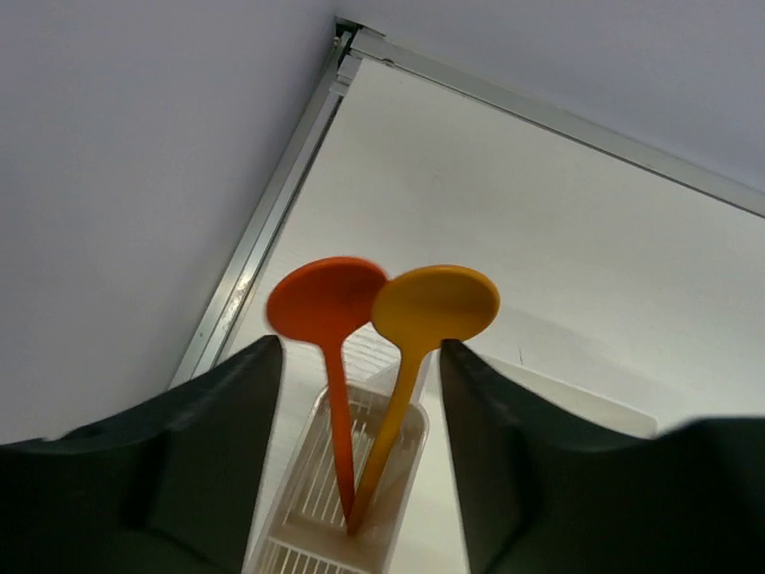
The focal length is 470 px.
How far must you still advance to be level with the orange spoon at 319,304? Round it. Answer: Approx. 1 cm.
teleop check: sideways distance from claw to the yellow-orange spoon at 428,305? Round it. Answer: 2 cm to the right.
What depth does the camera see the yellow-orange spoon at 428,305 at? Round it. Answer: Approx. 14 cm.
